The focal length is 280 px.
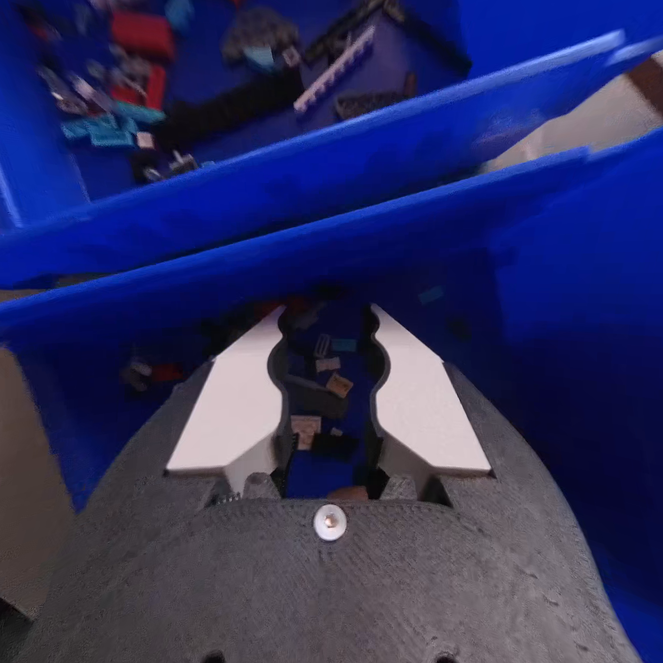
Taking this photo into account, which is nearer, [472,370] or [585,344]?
[585,344]

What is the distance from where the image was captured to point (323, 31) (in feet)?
0.561

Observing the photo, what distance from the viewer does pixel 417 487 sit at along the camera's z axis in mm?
67

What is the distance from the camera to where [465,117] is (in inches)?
3.92

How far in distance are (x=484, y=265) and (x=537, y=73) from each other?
0.381 feet

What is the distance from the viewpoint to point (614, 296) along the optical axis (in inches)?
4.66

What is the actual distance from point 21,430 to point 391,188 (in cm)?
30.8

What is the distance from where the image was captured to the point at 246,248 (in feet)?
0.287

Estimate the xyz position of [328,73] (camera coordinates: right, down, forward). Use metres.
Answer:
(-0.002, -0.153, 0.165)

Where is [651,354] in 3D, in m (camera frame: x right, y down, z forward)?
(0.127, 0.009, 0.110)

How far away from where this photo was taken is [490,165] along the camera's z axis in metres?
0.174

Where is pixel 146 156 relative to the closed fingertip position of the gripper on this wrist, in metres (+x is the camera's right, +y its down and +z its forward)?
(-0.117, -0.097, 0.025)

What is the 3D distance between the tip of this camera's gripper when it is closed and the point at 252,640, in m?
0.129

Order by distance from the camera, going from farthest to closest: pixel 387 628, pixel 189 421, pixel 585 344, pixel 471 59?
pixel 471 59 > pixel 585 344 > pixel 189 421 > pixel 387 628

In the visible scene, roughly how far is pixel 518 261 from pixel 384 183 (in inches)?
3.66

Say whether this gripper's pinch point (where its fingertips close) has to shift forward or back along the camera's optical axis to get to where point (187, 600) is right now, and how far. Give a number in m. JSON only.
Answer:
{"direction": "back", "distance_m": 0.112}

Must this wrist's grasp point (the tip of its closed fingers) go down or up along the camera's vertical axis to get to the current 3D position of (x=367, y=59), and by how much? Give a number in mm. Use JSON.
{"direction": "up", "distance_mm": 154}

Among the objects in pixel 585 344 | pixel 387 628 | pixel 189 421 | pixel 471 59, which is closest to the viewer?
pixel 387 628

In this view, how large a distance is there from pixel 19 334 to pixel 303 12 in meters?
0.236

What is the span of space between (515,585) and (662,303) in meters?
0.122

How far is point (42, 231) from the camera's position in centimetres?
9.0

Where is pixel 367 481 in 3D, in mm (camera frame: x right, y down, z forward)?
(26, 108, 201)

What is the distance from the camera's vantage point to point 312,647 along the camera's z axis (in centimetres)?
3.8

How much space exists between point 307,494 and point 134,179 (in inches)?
9.70

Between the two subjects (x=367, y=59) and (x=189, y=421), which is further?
(x=367, y=59)

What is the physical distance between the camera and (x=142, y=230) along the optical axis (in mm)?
114

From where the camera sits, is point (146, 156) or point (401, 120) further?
point (146, 156)
